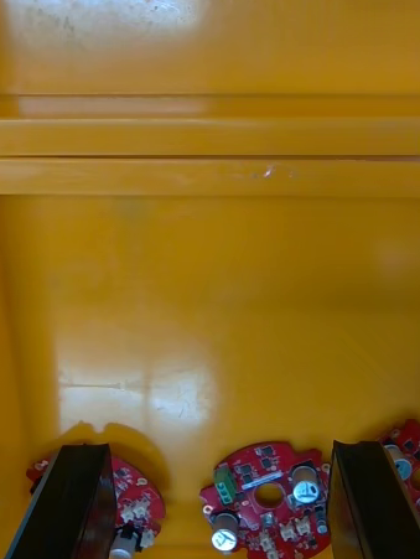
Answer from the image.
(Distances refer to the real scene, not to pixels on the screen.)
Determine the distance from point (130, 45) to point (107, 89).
2.5 centimeters
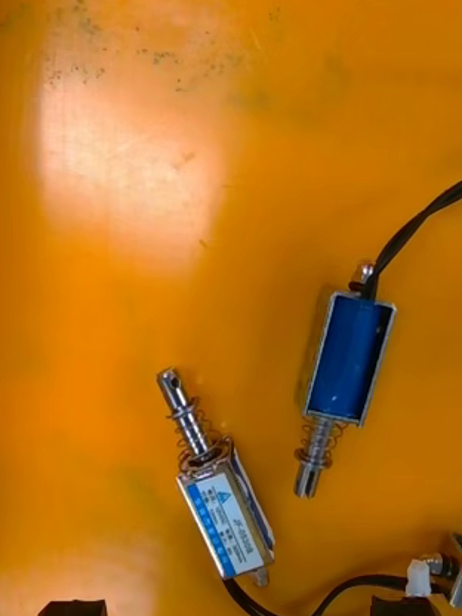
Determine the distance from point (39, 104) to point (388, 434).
11.7 centimeters
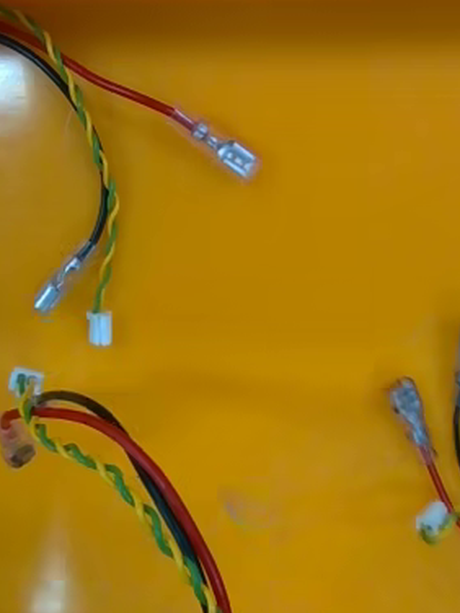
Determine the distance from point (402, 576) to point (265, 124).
12.6 centimeters
